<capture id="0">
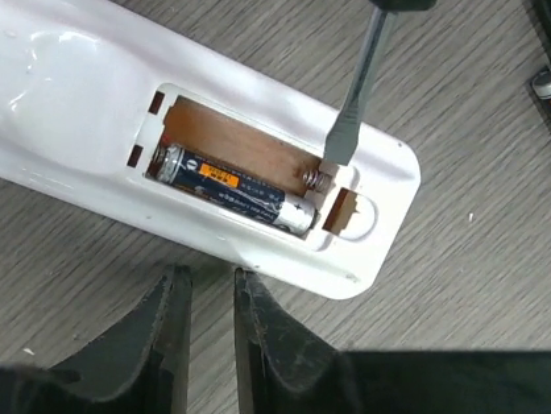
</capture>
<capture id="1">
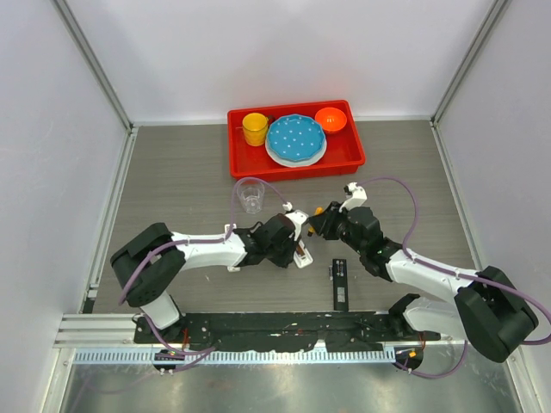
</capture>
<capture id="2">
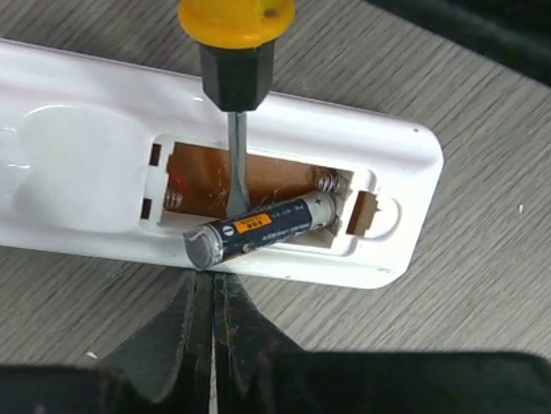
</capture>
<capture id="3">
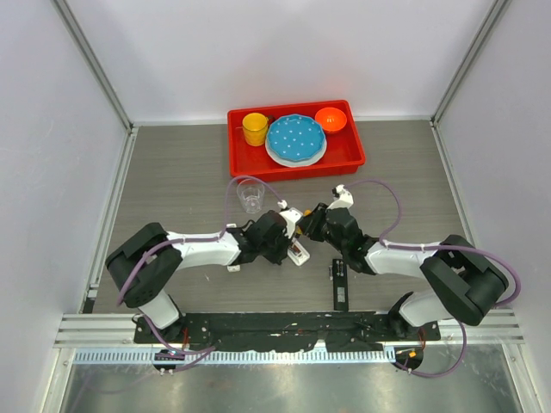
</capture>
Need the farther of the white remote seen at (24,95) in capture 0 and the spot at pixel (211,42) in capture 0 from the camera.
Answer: the spot at pixel (211,42) in capture 0
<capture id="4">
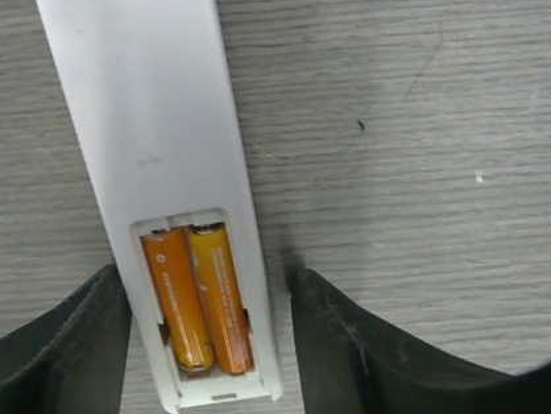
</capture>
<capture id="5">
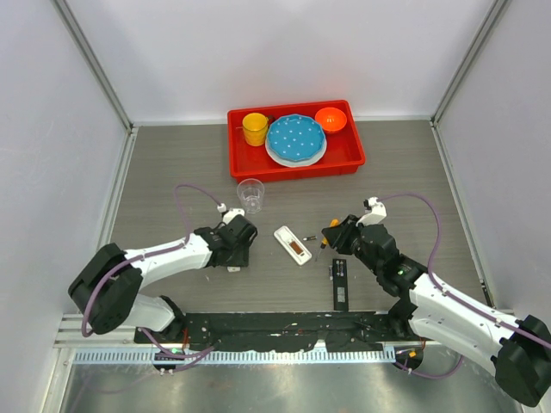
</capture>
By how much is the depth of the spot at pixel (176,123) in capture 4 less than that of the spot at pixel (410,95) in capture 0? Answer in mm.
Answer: 50 millimeters
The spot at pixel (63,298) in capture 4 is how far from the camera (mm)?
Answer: about 148 millimeters
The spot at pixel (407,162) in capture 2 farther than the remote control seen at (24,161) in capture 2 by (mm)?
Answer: about 26 millimeters
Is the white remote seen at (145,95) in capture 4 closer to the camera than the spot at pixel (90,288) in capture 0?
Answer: yes
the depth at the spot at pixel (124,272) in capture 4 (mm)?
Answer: about 123 millimeters
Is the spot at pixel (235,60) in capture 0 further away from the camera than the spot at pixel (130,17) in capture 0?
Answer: yes
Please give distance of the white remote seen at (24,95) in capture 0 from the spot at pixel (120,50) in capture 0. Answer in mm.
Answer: about 25 millimeters
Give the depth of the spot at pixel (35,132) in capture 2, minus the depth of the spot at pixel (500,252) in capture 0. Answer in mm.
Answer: -69 millimeters
